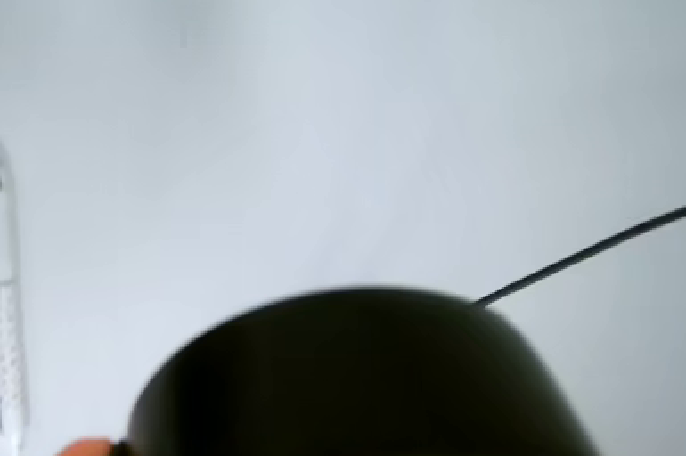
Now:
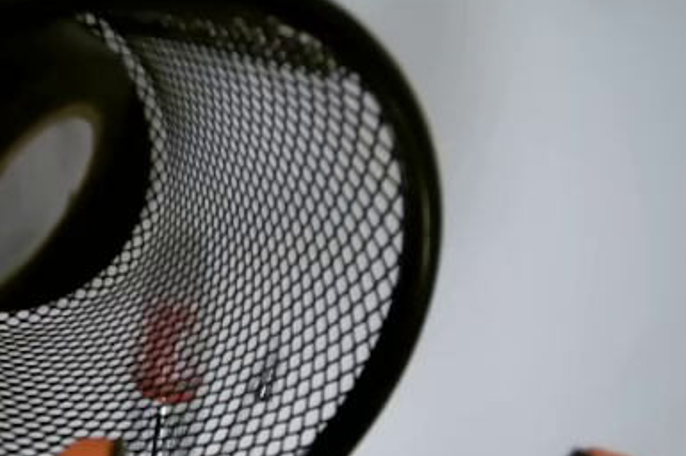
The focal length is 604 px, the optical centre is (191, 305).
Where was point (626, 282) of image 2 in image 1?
[327, 30]
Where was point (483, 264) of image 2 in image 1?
[176, 26]
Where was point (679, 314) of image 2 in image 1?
[394, 57]
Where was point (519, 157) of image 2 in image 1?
out of view
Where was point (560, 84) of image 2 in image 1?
out of view
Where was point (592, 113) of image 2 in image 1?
out of view
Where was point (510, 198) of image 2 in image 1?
out of view
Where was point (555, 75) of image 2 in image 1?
out of view
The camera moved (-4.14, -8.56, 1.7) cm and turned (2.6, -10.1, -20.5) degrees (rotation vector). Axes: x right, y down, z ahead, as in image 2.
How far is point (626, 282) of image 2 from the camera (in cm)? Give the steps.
Match in image 1: (327, 30)
Lens distortion: small
Corrected for the turn = (327, 30) rotated by (-2.6, 10.1, 20.5) degrees = (529, 131)
Shift in y = 131 − 282 = -151 px
Pixels from centre = 131 − 305 = -174 px
Depth = (focal length × move down − pixels from centre × move ahead) ÷ shift = (604 × (-8.56) − (-174) × 1.7) ÷ (-151) = (-5170.24 − (-295.8)) ÷ (-151) = -4874.44 ÷ (-151) = 32.3 cm
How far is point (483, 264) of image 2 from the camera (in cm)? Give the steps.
Match in image 1: (176, 26)
Lens distortion: small
Corrected for the turn = (176, 26) rotated by (-2.6, 10.1, 20.5) degrees = (375, 83)
Shift in y = 83 − 264 = -181 px
Pixels from centre = 83 − 305 = -222 px
Depth = (focal length × move down − pixels from centre × move ahead) ÷ shift = (604 × (-8.56) − (-222) × 1.7) ÷ (-181) = (-5170.24 − (-377.4)) ÷ (-181) = -4792.84 ÷ (-181) = 26.5 cm
